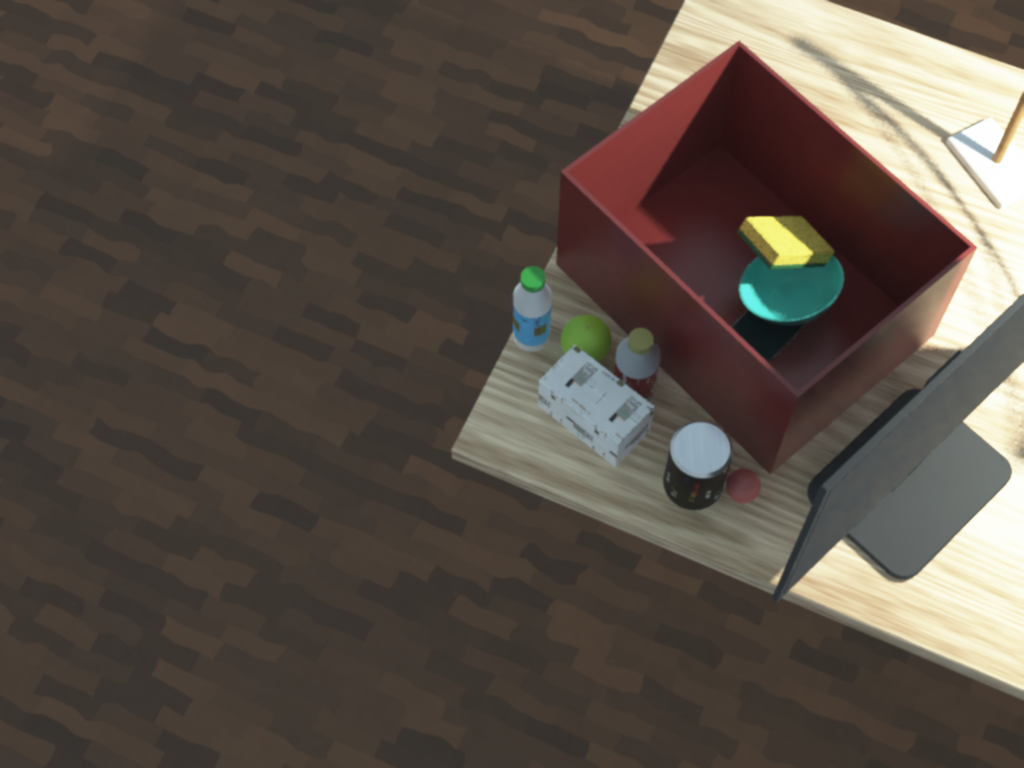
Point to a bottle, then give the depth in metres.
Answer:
(638,362), 1.992 metres

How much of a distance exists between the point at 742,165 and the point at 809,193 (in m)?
0.13

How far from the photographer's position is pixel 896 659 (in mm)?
2842

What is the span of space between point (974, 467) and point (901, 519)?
0.392 ft

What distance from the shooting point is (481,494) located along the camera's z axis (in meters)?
2.98

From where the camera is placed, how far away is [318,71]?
339.4cm

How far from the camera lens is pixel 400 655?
2844 millimetres

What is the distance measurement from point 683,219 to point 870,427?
0.38 meters

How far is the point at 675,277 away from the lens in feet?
6.28

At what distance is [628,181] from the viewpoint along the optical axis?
213.0 centimetres

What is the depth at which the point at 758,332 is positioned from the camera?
2.12m

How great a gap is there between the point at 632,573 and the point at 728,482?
3.058ft

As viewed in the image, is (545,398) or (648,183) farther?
(648,183)

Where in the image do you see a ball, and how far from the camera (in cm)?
(743, 485), 199.2 cm

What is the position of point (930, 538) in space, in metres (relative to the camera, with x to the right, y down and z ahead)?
(0.507, 0.187, 1.995)

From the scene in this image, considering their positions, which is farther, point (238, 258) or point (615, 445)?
point (238, 258)

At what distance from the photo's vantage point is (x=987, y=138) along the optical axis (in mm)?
2248

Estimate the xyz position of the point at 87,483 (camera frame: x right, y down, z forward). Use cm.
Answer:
(-77.0, 18.1, 298.6)

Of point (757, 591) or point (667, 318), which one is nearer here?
point (667, 318)
